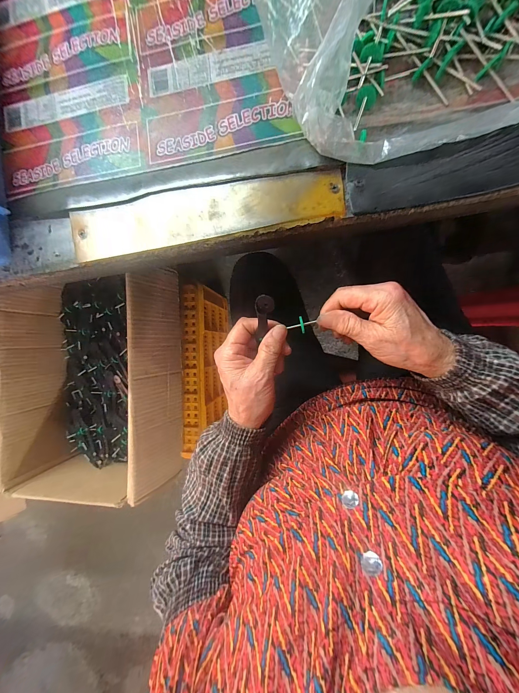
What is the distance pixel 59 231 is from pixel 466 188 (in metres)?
0.411

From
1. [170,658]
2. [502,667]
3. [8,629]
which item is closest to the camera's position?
[502,667]

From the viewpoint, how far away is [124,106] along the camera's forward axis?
0.855 feet

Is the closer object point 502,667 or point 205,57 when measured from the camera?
point 502,667

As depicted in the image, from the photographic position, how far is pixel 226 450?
0.258 metres

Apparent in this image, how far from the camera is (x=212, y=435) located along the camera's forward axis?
0.891 ft

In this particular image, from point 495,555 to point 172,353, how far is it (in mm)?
485

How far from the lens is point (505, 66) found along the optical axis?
0.216 metres

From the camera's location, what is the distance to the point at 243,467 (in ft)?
0.863

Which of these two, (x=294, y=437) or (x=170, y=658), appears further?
(x=294, y=437)

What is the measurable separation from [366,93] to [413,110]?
46 millimetres

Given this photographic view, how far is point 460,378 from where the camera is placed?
213 mm

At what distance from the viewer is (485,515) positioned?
157 mm

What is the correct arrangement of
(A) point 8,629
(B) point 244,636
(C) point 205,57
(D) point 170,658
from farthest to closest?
(A) point 8,629
(C) point 205,57
(D) point 170,658
(B) point 244,636

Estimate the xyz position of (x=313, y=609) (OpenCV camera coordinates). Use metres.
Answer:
(0.035, 0.170, 0.159)

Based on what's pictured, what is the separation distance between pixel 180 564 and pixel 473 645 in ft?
0.847

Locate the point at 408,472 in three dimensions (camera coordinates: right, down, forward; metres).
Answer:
(0.115, 0.098, 0.191)

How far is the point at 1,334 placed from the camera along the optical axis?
1.523ft

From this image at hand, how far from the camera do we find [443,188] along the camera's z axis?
0.217 metres

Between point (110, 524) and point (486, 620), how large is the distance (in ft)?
4.808

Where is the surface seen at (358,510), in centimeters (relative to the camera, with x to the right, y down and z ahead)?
(7.5, 12.5, 18.8)

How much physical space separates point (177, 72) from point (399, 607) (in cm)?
47.6

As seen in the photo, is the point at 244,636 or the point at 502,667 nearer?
the point at 502,667
